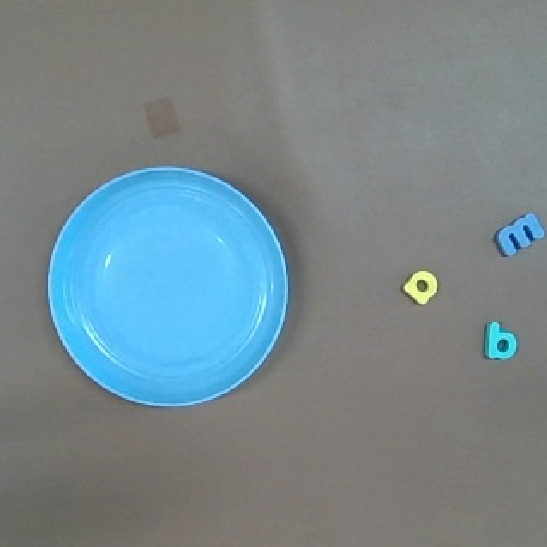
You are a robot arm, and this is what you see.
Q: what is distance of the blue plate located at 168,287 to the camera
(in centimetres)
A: 56.8
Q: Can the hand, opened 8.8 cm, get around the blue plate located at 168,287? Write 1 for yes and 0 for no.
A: 0
